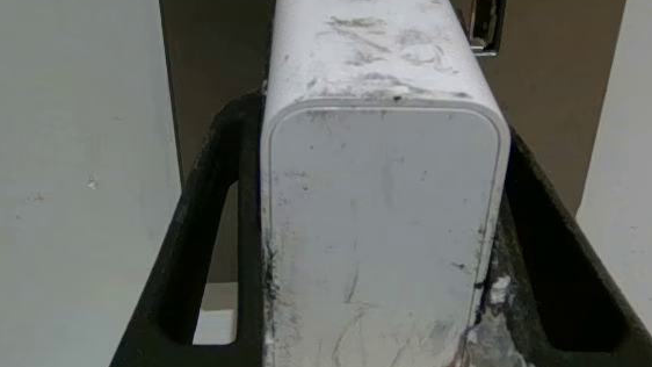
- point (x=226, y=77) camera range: 14.4 cm
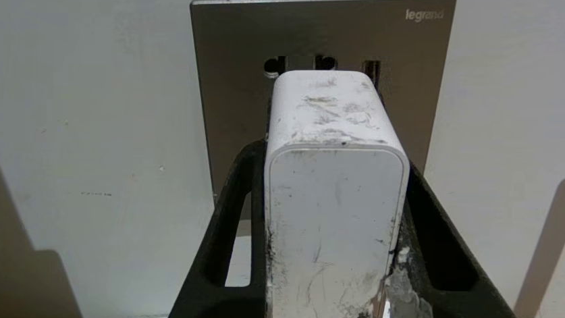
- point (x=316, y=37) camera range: 15.0 cm
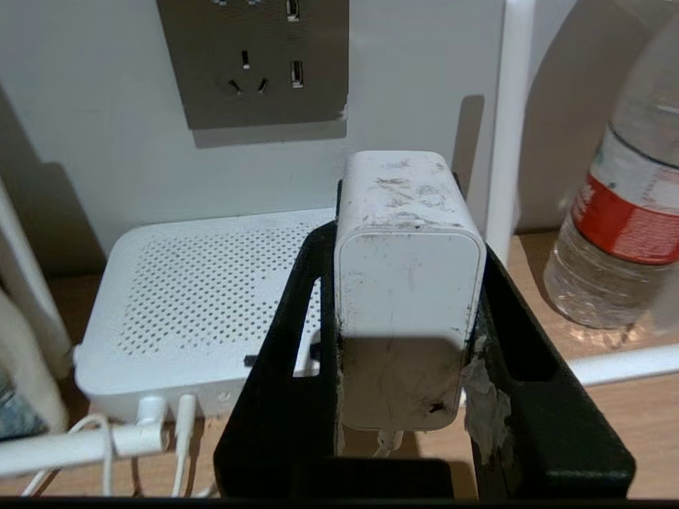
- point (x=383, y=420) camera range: 11.3 cm
